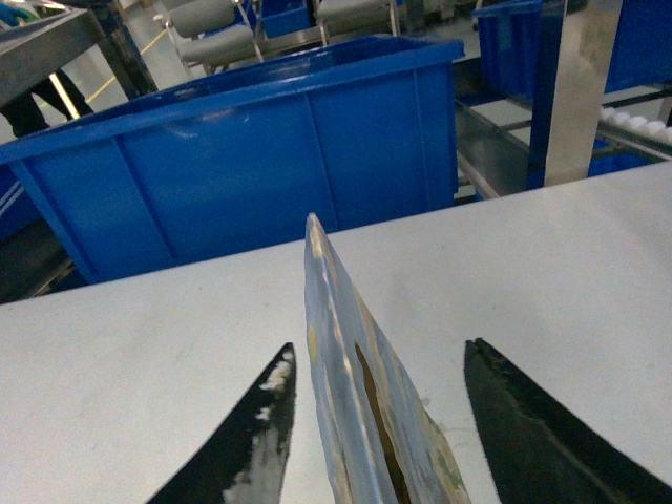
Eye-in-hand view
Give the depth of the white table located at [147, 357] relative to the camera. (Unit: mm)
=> 321 mm
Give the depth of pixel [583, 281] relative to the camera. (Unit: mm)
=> 288 mm
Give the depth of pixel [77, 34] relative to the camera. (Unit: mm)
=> 840 mm
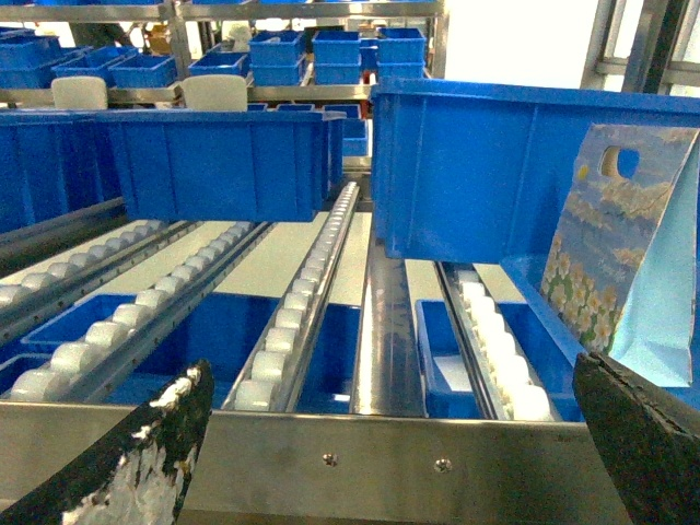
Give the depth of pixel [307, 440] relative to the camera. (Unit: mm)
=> 222 mm
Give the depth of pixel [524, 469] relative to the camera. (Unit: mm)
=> 218 mm
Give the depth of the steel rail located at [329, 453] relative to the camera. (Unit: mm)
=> 222 mm
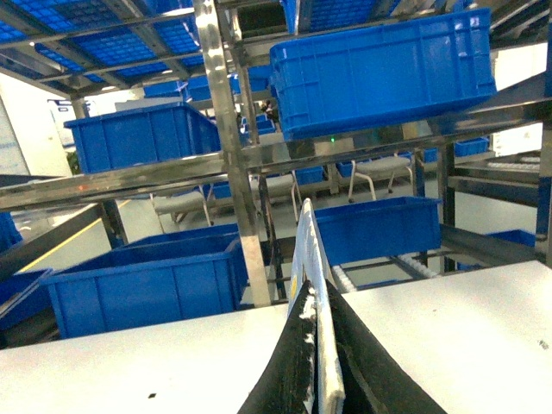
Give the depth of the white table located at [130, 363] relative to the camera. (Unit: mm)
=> 662 mm
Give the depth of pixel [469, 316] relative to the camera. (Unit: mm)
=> 627 mm
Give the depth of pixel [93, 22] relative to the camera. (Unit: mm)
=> 882 mm
